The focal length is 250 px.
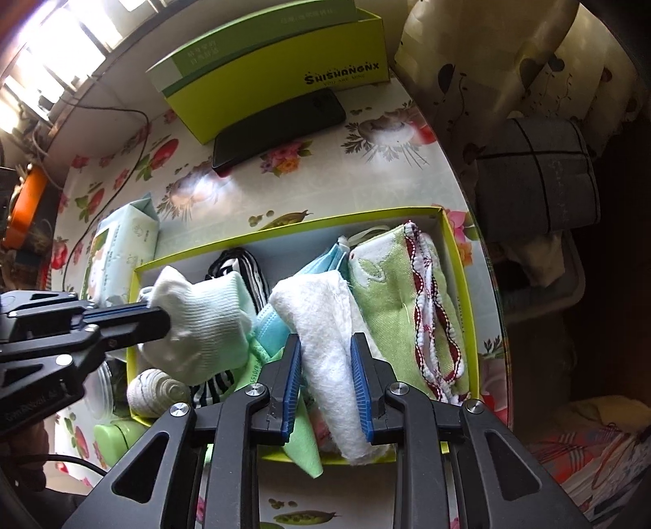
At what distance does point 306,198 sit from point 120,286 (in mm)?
202

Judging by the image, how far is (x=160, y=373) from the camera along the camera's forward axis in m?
0.15

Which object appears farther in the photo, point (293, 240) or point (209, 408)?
point (293, 240)

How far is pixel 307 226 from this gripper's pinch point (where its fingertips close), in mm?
81

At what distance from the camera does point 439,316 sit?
0.12 m

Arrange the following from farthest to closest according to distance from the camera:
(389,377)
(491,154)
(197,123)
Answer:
(491,154)
(197,123)
(389,377)

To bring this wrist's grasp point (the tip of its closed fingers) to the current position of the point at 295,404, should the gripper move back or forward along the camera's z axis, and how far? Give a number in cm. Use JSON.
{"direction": "back", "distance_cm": 4.6}

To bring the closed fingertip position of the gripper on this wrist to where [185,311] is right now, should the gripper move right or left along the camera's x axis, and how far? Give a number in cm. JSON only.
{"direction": "left", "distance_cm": 7.9}

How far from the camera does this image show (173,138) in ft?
1.07

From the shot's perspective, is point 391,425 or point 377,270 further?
point 377,270

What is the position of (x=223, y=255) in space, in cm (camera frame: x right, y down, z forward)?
(-7.7, -1.6, 18.1)

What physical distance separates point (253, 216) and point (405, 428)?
0.21 metres

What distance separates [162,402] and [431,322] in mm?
185

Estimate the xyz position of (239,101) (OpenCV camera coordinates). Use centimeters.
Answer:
(-10.6, -21.8, 24.2)

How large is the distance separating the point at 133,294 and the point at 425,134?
33.1 cm

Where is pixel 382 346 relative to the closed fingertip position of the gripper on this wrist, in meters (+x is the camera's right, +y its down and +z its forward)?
(0.032, 0.003, 0.006)

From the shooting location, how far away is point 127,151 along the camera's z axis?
384 mm

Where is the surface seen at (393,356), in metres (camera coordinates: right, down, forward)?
(0.038, 0.044, 0.130)

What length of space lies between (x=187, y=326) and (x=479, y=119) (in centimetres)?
39.1

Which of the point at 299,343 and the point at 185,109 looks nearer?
the point at 299,343

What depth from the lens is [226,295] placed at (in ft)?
0.44

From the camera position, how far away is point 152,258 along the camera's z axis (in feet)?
0.79

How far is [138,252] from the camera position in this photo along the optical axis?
21.6 centimetres

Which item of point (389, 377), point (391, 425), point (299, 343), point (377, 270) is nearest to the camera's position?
point (391, 425)

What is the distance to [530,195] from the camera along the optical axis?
31.9cm

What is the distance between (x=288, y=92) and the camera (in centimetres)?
24.8

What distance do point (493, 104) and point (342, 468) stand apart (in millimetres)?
416
